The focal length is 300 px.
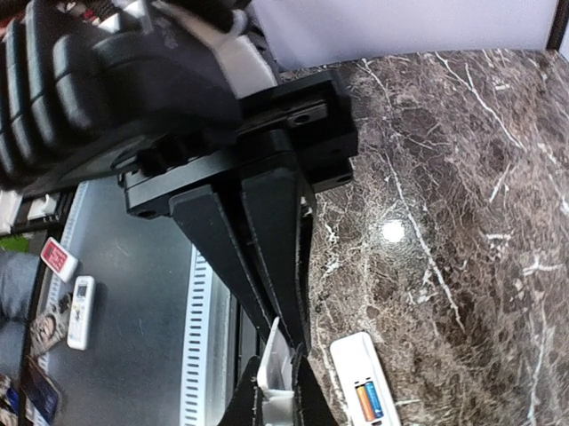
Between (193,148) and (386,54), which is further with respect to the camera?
(386,54)

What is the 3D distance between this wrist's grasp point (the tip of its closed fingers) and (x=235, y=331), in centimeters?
30.8

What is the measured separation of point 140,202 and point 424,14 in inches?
26.10

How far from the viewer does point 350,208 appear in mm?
418

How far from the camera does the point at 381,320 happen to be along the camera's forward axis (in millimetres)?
337

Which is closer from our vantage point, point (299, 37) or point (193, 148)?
point (193, 148)

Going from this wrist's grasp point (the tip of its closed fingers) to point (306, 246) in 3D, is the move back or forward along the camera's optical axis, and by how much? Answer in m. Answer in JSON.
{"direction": "forward", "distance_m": 0.047}

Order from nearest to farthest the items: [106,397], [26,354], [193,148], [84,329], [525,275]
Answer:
[193,148], [525,275], [106,397], [84,329], [26,354]

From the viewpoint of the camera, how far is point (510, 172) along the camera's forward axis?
0.365 m

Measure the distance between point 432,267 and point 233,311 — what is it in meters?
0.267

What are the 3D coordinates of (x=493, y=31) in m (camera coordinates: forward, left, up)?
(0.487, -0.499, 0.419)

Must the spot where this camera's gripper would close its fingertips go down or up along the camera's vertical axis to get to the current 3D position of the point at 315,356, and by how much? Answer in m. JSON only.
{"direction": "down", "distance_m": 0.121}

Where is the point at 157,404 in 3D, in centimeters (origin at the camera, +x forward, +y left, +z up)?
(35.4, 16.9, -27.2)

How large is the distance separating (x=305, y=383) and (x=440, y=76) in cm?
60.0

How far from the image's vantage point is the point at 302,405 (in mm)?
64

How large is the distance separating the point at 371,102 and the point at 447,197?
22.2cm

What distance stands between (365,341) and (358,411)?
0.083m

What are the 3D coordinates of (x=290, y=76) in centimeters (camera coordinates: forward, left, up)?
(59.4, -2.9, 28.7)

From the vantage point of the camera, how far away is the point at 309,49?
58.1 cm

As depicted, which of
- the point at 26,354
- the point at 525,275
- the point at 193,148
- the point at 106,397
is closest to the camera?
the point at 193,148

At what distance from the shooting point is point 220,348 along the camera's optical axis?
373mm

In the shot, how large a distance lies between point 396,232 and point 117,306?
44.8 cm

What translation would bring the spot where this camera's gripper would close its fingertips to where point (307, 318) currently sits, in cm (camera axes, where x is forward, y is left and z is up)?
(2.7, -1.2, 0.9)

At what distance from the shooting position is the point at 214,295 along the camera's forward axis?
0.410 metres

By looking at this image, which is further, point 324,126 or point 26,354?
point 26,354

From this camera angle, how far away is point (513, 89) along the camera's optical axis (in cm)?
42.7

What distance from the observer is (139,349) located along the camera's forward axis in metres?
0.401
